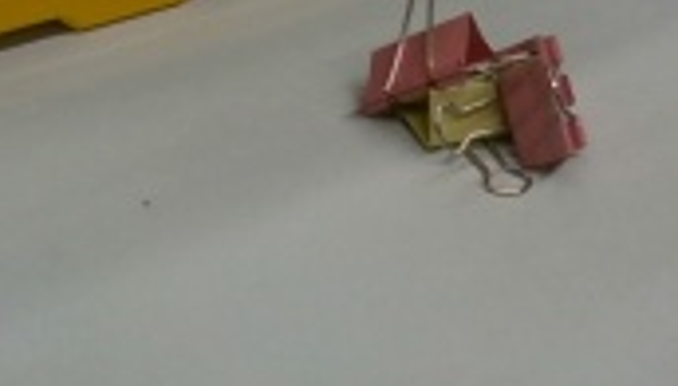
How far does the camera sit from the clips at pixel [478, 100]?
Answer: 0.301 metres
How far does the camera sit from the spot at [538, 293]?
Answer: 0.260 metres
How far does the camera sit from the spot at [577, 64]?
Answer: 0.367 metres
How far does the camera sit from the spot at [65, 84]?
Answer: 0.304 metres
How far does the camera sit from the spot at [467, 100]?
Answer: 0.300 metres
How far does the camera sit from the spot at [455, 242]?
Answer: 0.271 metres
